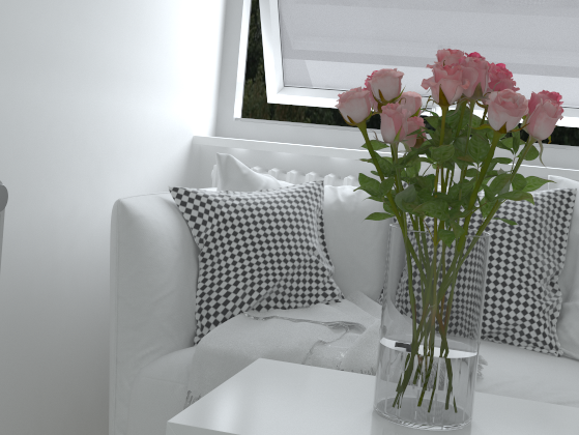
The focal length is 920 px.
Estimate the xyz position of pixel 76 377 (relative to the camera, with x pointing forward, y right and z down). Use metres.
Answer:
(2.54, -0.58, 0.44)

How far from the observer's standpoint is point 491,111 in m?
1.25

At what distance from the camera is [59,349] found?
2.43 m

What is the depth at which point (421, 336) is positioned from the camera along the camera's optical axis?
143 centimetres

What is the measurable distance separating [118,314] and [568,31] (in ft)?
6.37

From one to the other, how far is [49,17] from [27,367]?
86cm

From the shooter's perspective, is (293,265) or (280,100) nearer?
(293,265)

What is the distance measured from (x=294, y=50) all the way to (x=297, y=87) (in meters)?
0.16

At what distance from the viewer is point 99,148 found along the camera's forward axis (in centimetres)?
251

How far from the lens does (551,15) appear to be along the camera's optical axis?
10.5ft

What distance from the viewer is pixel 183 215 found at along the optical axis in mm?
2410

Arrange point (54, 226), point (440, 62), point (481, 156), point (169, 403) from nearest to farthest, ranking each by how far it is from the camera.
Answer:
point (481, 156), point (440, 62), point (169, 403), point (54, 226)

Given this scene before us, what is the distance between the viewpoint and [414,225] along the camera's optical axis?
4.95 ft

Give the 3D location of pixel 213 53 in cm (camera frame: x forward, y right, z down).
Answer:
(325, -27, -58)

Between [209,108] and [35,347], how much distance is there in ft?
4.08

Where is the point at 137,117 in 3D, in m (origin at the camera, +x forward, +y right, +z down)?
(2.71, -0.45, -0.30)

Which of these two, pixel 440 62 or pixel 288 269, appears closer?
pixel 440 62

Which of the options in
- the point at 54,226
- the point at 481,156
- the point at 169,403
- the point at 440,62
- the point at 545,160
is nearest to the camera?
the point at 481,156

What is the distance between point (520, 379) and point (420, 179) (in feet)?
2.63

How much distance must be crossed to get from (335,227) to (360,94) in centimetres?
126

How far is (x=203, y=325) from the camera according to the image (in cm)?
235

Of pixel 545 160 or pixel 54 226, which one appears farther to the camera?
pixel 545 160

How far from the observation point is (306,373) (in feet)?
5.65
